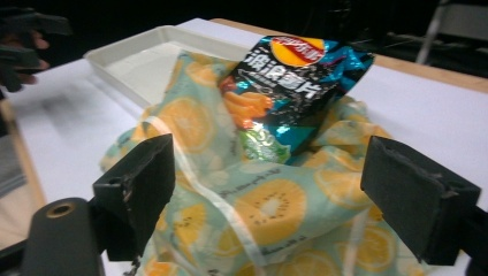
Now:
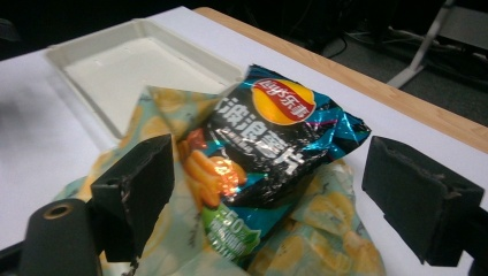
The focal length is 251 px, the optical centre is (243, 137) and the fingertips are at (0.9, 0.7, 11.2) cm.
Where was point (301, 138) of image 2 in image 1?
[316, 74]
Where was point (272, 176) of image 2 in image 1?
[294, 101]
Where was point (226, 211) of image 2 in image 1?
[258, 129]
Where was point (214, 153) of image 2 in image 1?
[244, 90]
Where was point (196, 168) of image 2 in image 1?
[230, 104]
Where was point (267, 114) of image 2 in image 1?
[285, 59]
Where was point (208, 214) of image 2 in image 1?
[244, 134]
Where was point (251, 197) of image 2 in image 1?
[279, 117]
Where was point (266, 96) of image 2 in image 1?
[283, 46]
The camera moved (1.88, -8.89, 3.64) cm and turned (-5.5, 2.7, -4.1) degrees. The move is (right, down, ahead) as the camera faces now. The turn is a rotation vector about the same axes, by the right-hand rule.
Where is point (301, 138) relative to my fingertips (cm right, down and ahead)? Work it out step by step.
Match in image 1: (316, 74)
Lens distortion: small
With the camera's turn undone = (316, 74) rotated by (5.5, -2.7, 4.1) degrees = (310, 54)
Shift in y = 54 − 138 = -84 px
Pixels from centre = 54 − 137 = -83 px
Depth = (focal length × move down − pixels from centre × move ahead) / shift = (251 × (-8.89) − (-83) × 3.64) / (-84) = (-2231.39 − (-302.12)) / (-84) = -1929.27 / (-84) = 23.0 cm
Right of the camera = (x − centre x) × depth / focal length = (301 − 243) × 23.0 / 251 = 5.3 cm
Down from the camera = (y − centre y) × depth / focal length = (138 − 137) × 23.0 / 251 = 0.1 cm
From the fingertips = (right, down, depth) − fingertips = (5.3, 0.1, 23.0) − (0.9, 0.7, 11.2) = (4.4, -0.6, 11.8) cm
Would the fingertips close on that exact spot? no
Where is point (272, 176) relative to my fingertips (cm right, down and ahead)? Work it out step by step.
Match in image 1: (294, 101)
Lens distortion: small
With the camera's turn undone = (294, 101) rotated by (5.5, -2.7, 4.1) degrees = (286, 80)
Shift in y = 80 − 176 = -96 px
Pixels from centre = 80 − 137 = -57 px
Depth = (focal length × move down − pixels from centre × move ahead) / shift = (251 × (-8.89) − (-57) × 3.64) / (-96) = (-2231.39 − (-207.48)) / (-96) = -2023.91 / (-96) = 21.1 cm
Right of the camera = (x − centre x) × depth / focal length = (272 − 243) × 21.1 / 251 = 2.4 cm
Down from the camera = (y − centre y) × depth / focal length = (176 − 137) × 21.1 / 251 = 3.3 cm
From the fingertips = (right, down, depth) − fingertips = (2.4, 3.3, 21.1) − (0.9, 0.7, 11.2) = (1.5, 2.6, 9.9) cm
Would the fingertips close on that exact spot? no
